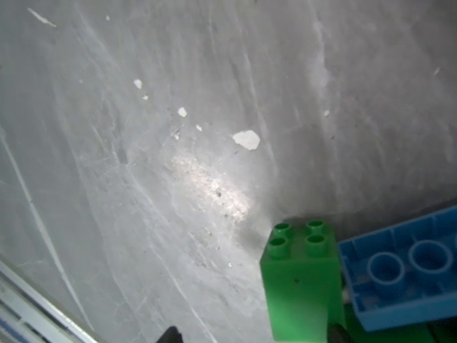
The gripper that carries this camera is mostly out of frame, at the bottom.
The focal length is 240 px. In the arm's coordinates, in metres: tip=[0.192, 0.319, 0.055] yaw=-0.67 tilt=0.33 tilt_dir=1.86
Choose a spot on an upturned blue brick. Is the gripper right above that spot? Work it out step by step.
Upturned blue brick: pixel (446, 266)
Where the gripper would land: (268, 275)
Error right in the image ≈ 0.068 m
Error up in the image ≈ 0.031 m
Image right, in the arm's axes = (cos(yaw), sin(yaw)) = (cos(-0.67), sin(-0.67)) = (0.784, -0.621)
Image up, in the arm's axes = (-sin(yaw), cos(yaw)) = (0.621, 0.784)
Move = error right × image right + error up × image up = 0.068 × (0.784, -0.621) + 0.031 × (0.621, 0.784) = (0.073, -0.018) m
New position = tip + move = (0.192, 0.319) + (0.073, -0.018) = (0.265, 0.301) m
Distance to move = √(0.073² + (-0.018)²) = 0.075 m
Lined up (within 0.02 m)? 0.075 ≥ 0.02, so no
